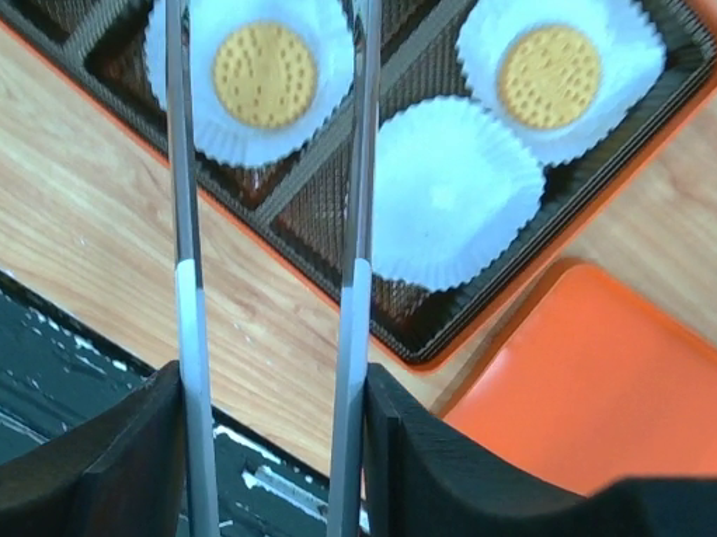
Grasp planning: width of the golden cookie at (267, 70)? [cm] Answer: 4.9 cm
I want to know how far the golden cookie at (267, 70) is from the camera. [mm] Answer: 282 mm
